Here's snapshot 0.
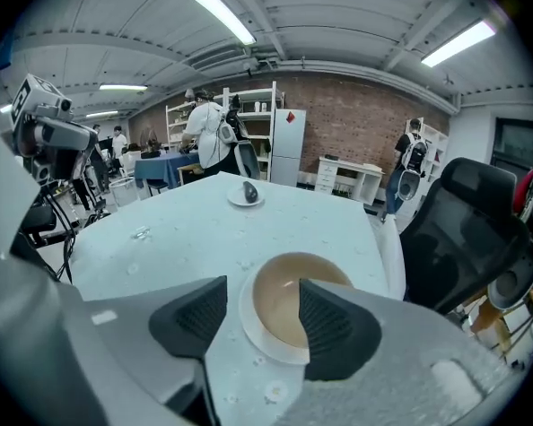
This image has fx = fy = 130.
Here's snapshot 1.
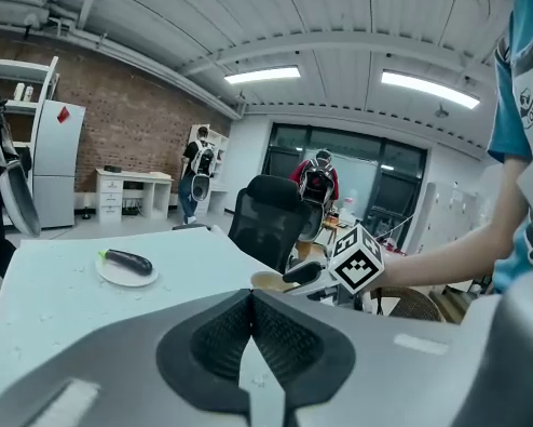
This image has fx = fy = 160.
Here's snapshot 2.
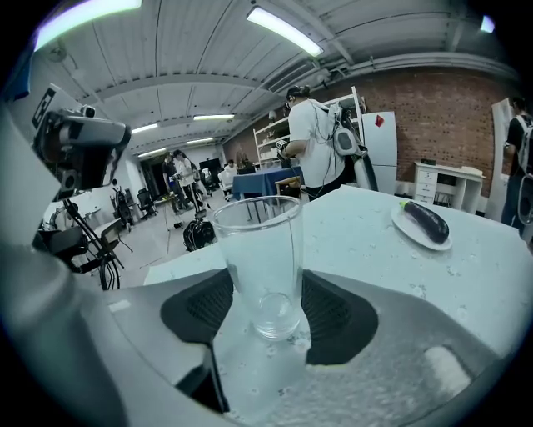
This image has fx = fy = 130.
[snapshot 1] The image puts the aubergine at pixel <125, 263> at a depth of 310 millimetres.
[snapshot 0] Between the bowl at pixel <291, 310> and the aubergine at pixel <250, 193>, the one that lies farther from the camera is the aubergine.
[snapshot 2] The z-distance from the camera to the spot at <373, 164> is 1619 millimetres.
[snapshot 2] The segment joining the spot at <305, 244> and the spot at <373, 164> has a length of 2307 millimetres.
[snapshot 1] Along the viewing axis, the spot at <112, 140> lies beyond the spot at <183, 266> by 1327 millimetres.
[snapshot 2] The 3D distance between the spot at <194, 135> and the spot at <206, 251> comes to 5945 millimetres.
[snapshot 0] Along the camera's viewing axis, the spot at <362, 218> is 383 millimetres out.
